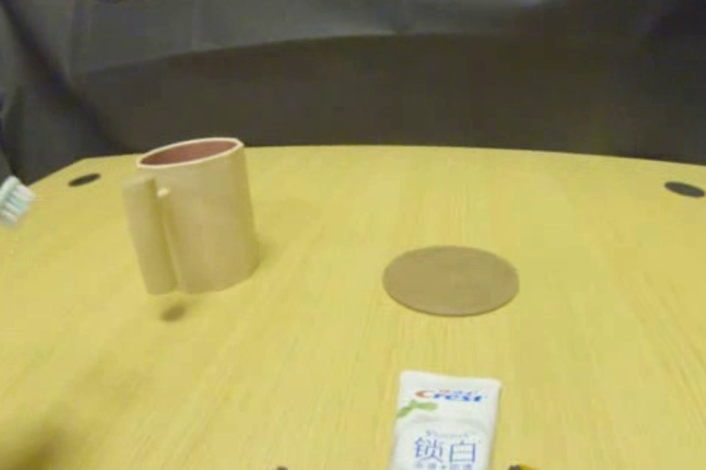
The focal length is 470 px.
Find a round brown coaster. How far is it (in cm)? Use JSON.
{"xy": [448, 278], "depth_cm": 32.4}
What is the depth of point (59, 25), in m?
0.59
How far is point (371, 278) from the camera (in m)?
0.33
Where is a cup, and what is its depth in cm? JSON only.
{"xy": [192, 214], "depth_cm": 27.9}
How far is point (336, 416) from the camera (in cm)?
21.1
